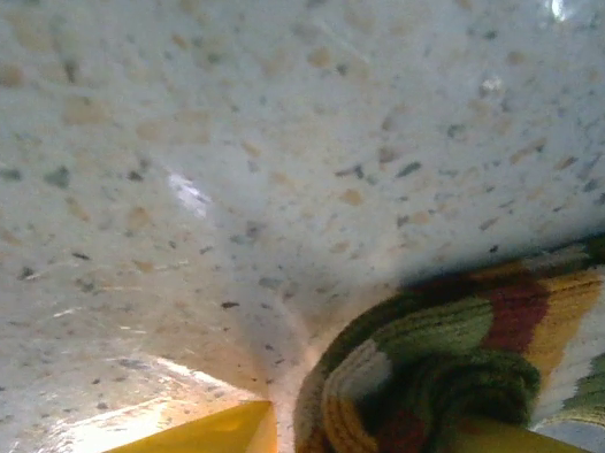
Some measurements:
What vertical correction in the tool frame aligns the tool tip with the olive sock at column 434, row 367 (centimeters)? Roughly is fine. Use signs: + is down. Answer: -2
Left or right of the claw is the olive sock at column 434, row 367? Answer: right
